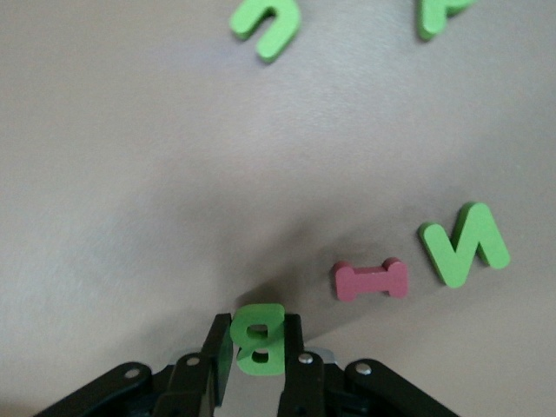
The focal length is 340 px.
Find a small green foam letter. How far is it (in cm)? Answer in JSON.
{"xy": [475, 234], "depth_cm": 14.5}
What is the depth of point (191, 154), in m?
0.153
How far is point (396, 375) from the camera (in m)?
0.106
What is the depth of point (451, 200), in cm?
15.1
